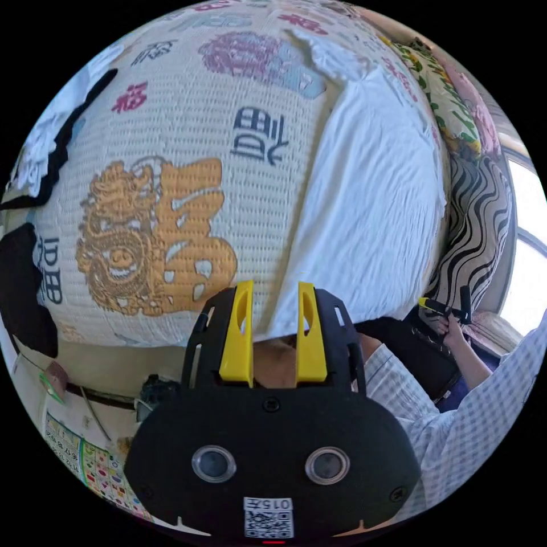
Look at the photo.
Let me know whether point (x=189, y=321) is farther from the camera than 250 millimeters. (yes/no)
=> No.
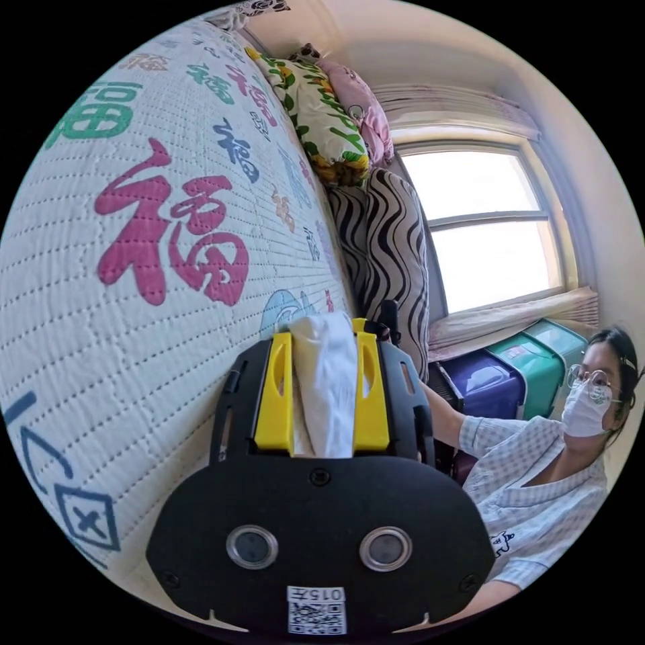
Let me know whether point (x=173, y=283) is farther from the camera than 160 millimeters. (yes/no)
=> No.
